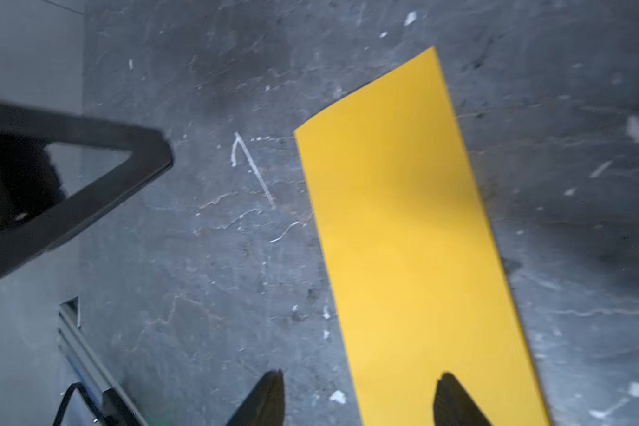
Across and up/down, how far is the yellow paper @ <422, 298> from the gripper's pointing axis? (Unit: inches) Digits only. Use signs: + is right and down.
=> 1.4, 1.2
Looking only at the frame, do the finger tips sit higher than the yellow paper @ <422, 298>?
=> no
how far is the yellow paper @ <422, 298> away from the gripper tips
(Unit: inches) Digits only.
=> 3.2
